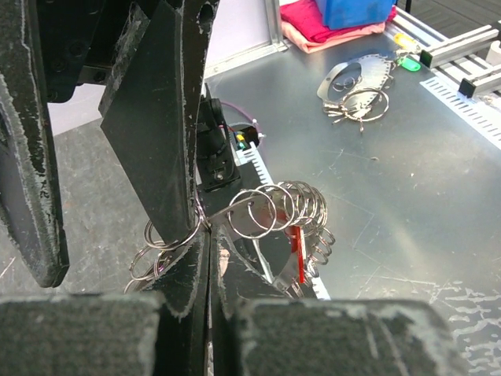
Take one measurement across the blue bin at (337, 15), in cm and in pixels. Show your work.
Physical size: about 14.7 cm
Edges: (322, 14), (388, 14)
Size in pixels = 388 - 322 = 66 px
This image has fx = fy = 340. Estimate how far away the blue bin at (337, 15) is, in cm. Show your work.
Depth = focal length * physical size / size in pixels = 340 * 14.7 / 66 = 75.7 cm
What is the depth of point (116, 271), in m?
0.560
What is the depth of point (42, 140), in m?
0.082
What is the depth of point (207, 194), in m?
0.611
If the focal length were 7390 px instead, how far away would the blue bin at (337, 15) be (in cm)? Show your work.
Depth = focal length * physical size / size in pixels = 7390 * 14.7 / 66 = 1646.0 cm
